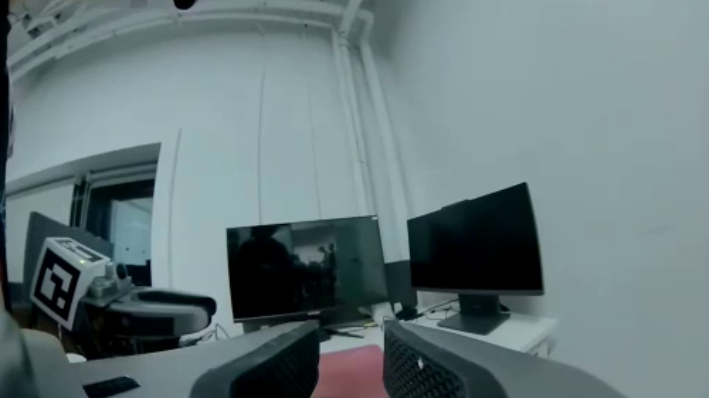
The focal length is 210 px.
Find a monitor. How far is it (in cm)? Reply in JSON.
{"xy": [309, 266], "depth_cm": 80.8}
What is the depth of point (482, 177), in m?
0.859
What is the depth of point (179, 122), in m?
1.024
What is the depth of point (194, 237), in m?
0.927
